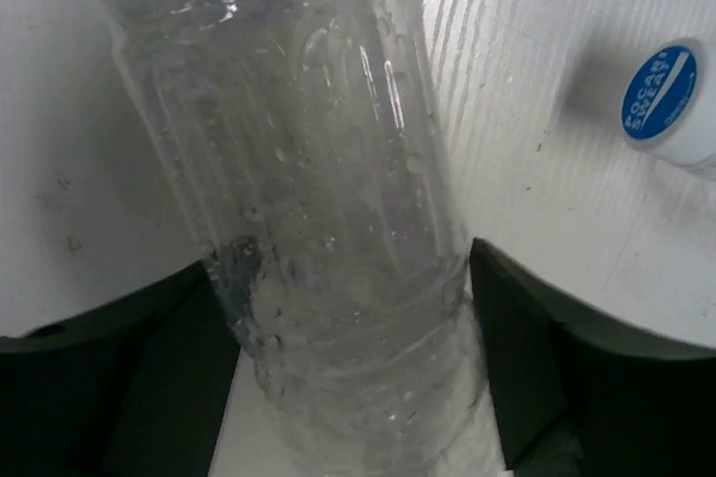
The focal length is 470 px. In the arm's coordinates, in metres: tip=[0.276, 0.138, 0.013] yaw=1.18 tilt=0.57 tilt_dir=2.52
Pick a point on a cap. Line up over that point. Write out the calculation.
Cap: at (695, 101)
Spot straight below the gripper: (363, 249)
Gap right in the image ~ 0.071 m
Gap up in the image ~ 0.051 m
Image right, in the arm's axes = (cos(yaw), sin(yaw)) = (cos(1.18), sin(1.18)) = (0.381, 0.925)
Image up, in the arm's axes = (-sin(yaw), cos(yaw)) = (-0.925, 0.381)
Move = gap right * image right + gap up * image up = 0.071 * (0.381, 0.925) + 0.051 * (-0.925, 0.381) = (-0.020, 0.085) m
New position = tip + move = (0.276, 0.138) + (-0.020, 0.085) = (0.256, 0.223) m
Distance to move = sqrt((-0.020)**2 + 0.085**2) = 0.087 m
Lined up before the move (within 0.02 m)? 0.087 >= 0.02, so no
